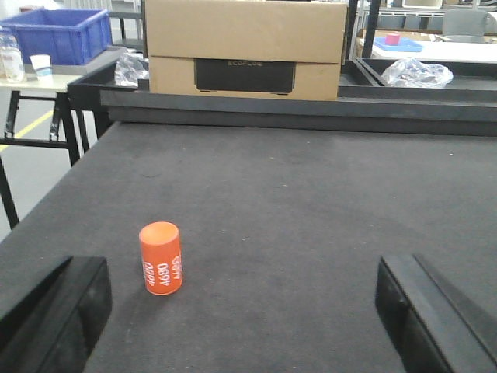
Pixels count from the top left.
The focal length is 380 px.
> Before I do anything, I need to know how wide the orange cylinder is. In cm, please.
The orange cylinder measures 4.3cm across.
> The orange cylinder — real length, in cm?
The estimated length of the orange cylinder is 8.6cm.
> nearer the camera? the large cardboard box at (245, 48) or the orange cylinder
Of the large cardboard box at (245, 48) and the orange cylinder, the lower depth value goes to the orange cylinder.
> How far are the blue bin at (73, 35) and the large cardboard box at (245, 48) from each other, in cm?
The blue bin at (73, 35) and the large cardboard box at (245, 48) sit about 83.7cm from each other.
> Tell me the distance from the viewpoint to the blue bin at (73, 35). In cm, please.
Measured from the camera, the blue bin at (73, 35) is 140.1cm away.
